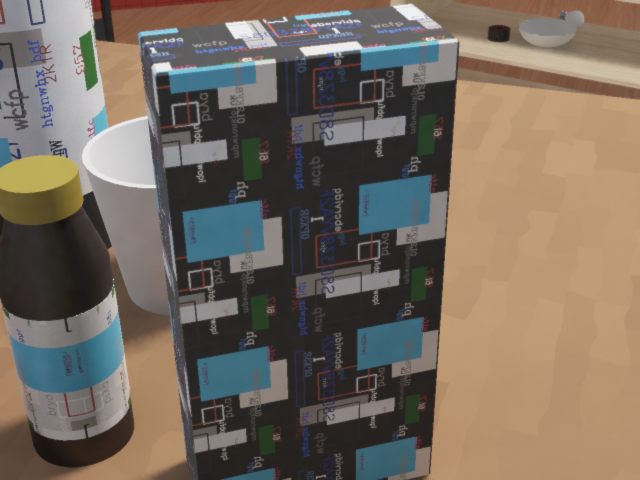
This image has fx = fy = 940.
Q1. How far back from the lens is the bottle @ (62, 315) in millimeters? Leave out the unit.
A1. 350

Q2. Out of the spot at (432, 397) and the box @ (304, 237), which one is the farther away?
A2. spot at (432, 397)

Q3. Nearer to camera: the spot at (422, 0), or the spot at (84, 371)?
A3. spot at (84, 371)

